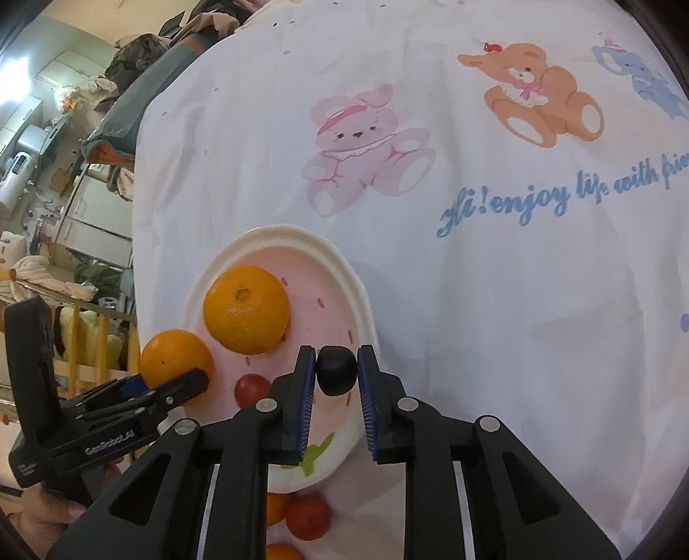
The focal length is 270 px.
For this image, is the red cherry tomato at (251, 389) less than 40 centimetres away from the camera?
yes

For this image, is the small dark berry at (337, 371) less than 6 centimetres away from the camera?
no

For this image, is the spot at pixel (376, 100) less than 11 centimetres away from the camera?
no

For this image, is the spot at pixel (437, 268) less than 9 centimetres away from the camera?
no

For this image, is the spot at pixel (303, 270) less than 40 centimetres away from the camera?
yes

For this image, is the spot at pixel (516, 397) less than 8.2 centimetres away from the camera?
no

